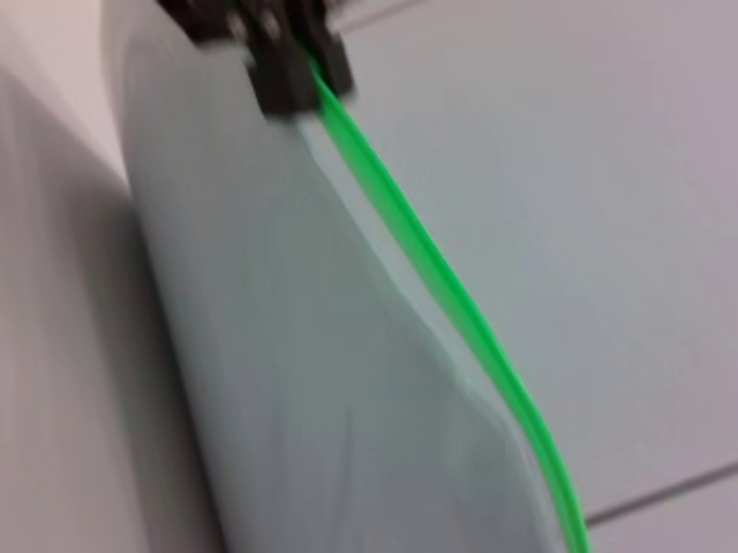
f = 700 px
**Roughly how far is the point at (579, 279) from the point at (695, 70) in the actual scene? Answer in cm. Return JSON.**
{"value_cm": 17.5}

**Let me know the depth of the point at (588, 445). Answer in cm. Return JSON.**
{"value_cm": 38.5}

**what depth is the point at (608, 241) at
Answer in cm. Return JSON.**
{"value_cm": 43.4}

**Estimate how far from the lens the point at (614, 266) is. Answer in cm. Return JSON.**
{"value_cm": 42.6}

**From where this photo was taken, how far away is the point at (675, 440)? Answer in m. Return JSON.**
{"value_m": 0.380}

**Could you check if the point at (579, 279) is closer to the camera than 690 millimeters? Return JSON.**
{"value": true}

